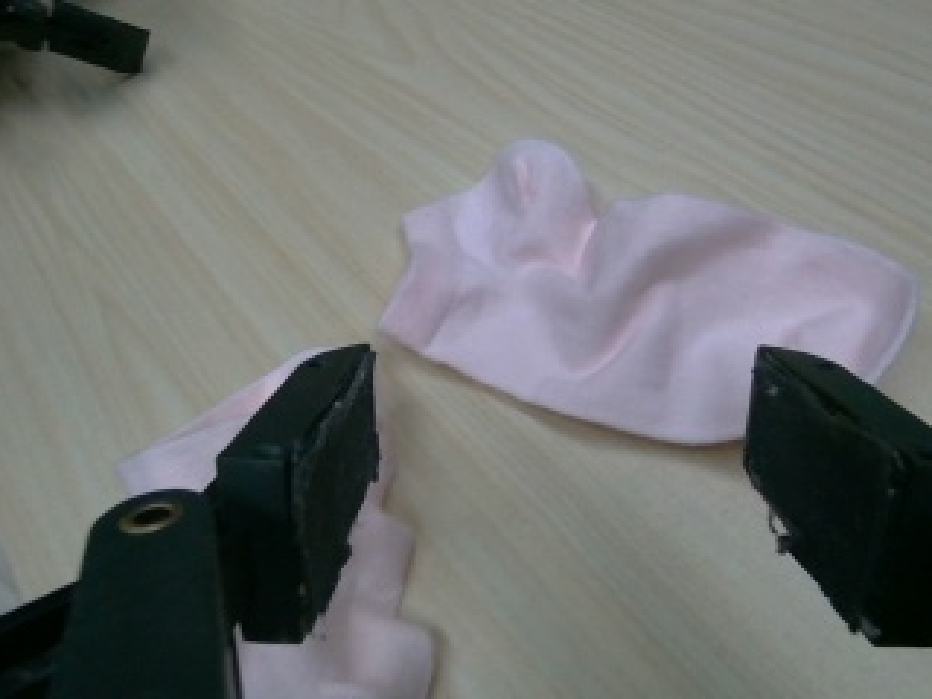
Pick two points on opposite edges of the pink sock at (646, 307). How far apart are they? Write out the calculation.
Real size ≈ 7.3 cm
Edges: (608, 424), (682, 197)
Apparent size = √((682 − 608)² + (424 − 197)²) = 239 px
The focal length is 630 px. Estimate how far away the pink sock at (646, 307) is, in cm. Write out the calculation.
Depth = focal length × real size ÷ apparent size = 630 × 7.3 ÷ 239 = 19.2 cm
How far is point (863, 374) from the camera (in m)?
0.19
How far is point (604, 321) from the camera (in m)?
0.20
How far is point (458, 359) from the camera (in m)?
0.21
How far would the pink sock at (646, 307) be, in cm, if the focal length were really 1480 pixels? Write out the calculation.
Depth = focal length × real size ÷ apparent size = 1480 × 7.3 ÷ 239 = 45.2 cm
